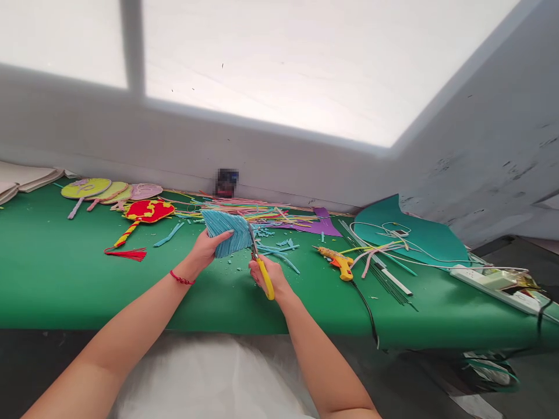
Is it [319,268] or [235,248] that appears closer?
[235,248]

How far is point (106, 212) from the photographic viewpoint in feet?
1.478

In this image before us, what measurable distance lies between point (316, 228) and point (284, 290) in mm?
445

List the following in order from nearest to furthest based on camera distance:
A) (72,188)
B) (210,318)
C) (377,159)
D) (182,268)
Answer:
(182,268), (210,318), (72,188), (377,159)

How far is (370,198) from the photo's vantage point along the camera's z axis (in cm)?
102.6

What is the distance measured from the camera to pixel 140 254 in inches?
14.67

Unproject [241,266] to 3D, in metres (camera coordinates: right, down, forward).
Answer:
(-0.097, 0.193, 0.454)

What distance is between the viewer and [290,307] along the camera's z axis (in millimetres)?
346

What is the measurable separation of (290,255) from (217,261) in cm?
21.9

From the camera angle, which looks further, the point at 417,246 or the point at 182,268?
the point at 417,246

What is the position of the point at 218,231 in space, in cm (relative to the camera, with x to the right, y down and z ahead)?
(-12.6, 6.0, 36.2)

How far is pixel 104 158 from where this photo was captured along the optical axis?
1.694 ft

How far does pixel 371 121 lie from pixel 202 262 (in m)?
0.785

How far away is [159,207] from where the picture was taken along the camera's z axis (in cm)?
52.9

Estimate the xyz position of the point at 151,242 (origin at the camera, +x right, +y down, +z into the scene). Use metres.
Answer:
(-0.335, 0.115, 0.417)

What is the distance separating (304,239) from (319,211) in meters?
0.279

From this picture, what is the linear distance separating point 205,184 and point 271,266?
53.6 centimetres

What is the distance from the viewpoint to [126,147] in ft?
1.706

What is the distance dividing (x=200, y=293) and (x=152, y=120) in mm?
671

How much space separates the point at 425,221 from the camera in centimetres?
113.4

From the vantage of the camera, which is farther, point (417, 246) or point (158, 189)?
point (417, 246)

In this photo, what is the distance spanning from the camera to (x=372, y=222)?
3.294 ft

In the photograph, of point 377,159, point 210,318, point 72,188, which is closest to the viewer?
point 210,318
